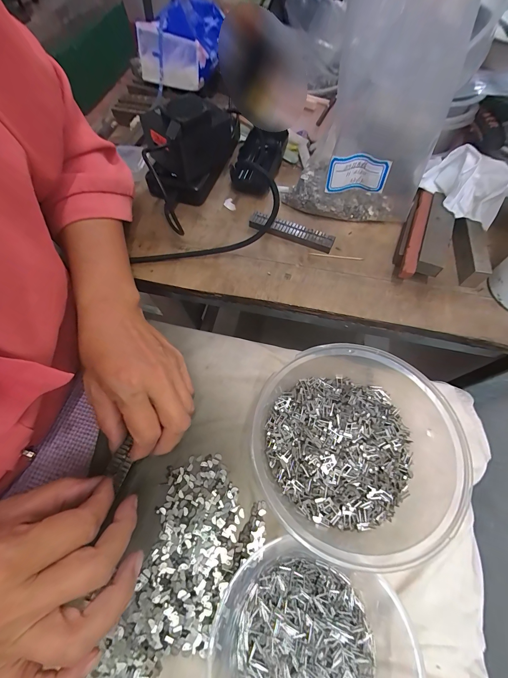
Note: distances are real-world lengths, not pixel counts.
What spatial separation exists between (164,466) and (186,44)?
50.5 cm

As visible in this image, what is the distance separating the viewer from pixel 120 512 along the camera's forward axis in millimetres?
190

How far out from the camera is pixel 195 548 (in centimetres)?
21.5

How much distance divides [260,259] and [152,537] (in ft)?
0.90

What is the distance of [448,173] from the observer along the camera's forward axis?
0.30 metres

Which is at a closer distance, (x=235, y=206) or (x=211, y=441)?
(x=211, y=441)

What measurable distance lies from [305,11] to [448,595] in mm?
581

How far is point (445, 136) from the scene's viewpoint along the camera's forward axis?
27.9 cm

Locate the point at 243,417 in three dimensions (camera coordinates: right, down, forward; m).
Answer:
(-0.009, 0.073, 0.260)

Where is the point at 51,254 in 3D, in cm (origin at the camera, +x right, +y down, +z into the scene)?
(-14.5, -6.0, 20.1)

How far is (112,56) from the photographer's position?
0.53 meters

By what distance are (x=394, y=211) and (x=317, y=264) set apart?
0.12 m

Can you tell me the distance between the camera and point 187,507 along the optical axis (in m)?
0.23

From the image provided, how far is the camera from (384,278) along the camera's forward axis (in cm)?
30.0

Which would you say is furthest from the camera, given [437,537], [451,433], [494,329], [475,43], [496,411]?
[496,411]

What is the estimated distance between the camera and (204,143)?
32.2 cm

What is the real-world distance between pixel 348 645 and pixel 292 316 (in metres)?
0.27

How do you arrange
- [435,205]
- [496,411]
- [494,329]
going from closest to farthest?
1. [494,329]
2. [435,205]
3. [496,411]

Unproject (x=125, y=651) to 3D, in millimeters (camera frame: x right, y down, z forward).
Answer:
(-87, 212, 191)

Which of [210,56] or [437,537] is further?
[210,56]

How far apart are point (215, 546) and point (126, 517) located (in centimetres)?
7.5

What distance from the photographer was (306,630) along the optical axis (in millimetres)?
188
